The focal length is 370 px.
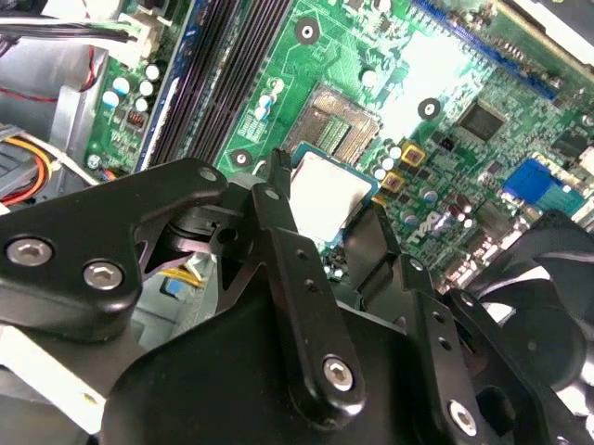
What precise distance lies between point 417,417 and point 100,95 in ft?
0.68

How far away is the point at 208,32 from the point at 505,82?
150mm

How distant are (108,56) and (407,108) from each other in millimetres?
157

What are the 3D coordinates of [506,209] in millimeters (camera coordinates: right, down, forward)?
(126, -6, 219)

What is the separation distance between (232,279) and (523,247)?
143 mm

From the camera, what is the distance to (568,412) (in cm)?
9.1

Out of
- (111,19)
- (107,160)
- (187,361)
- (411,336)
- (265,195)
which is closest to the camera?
(187,361)

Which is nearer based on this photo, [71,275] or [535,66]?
[71,275]

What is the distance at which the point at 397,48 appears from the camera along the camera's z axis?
179 millimetres

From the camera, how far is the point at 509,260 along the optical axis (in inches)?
7.12

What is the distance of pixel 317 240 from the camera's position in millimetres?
165

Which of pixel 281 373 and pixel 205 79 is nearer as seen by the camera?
pixel 281 373

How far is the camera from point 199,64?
0.18 m

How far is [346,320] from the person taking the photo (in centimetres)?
8.8

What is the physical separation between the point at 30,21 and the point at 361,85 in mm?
142

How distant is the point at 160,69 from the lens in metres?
0.17

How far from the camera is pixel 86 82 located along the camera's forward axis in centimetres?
19.7

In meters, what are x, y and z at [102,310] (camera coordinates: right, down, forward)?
(-0.032, 0.015, 0.061)

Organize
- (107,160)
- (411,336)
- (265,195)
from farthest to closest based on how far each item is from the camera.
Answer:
1. (107,160)
2. (265,195)
3. (411,336)

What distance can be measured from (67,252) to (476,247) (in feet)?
0.77

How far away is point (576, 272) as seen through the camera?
15.4 centimetres

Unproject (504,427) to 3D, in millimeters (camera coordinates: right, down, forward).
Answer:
(52, 52, 91)

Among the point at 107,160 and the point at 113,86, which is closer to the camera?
the point at 113,86
